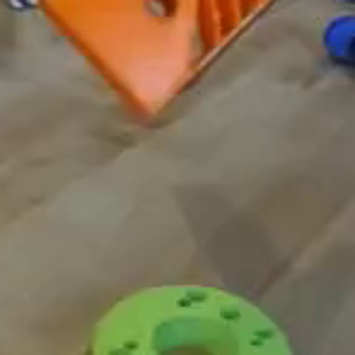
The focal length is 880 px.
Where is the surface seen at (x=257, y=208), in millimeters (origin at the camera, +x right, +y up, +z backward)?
(48, -19, -524)

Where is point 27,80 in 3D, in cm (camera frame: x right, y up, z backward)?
(-10.0, 6.4, -62.8)

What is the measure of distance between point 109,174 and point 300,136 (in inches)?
5.83

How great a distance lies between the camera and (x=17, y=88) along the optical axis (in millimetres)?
619

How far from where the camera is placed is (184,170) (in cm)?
55.2

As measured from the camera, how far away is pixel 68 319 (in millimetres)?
418

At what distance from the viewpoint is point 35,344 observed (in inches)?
15.81

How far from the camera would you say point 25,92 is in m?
0.613

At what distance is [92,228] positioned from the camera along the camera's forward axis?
0.485m

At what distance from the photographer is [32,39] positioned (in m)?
0.673

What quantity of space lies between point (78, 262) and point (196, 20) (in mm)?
243

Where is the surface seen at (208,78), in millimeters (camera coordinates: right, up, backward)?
(25, 73, -673)

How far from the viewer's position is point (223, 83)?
2.204ft

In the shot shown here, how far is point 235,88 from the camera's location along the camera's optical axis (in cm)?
66.7
